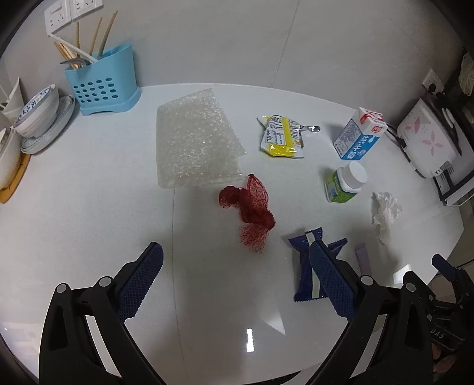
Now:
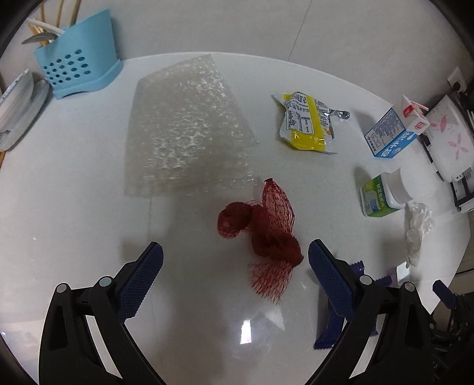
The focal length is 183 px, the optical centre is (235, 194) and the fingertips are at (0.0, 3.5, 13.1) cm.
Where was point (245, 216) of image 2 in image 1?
[235, 195]
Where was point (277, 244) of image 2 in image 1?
[257, 214]
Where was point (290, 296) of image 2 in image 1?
[269, 252]
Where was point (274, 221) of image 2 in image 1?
[256, 201]
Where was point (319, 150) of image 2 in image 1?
[289, 156]
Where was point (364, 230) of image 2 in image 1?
[329, 212]
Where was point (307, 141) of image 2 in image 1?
[281, 150]
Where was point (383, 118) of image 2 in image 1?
[346, 127]
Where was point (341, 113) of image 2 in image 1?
[313, 128]
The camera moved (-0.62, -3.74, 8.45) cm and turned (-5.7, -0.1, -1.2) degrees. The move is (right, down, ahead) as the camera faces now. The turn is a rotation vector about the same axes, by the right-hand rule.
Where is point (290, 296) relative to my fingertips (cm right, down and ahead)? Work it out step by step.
Match in image 1: (269, 252)
Lens distortion: too large to triangulate
Depth ≈ 13.7 cm
Right of the camera ≈ 4.9 cm
Down from the camera ≈ 8.9 cm
Offset = (right, down, depth) - fingertips = (4.9, 8.9, 13.7) - (0.0, 3.5, 13.1) = (4.9, 5.4, 0.6) cm
Would closing now pinch that exact spot? no
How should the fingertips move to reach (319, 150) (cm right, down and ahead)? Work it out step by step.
Match in image 1: (289, 156)
Lens distortion: too large to triangulate
Depth ≈ 18.8 cm
Right of the camera ≈ 9.5 cm
Down from the camera ≈ -5.1 cm
Offset = (right, down, depth) - fingertips = (9.5, -5.1, 18.8) - (0.0, 3.5, 13.1) = (9.5, -8.6, 5.7) cm
Would closing now pinch that exact spot? no
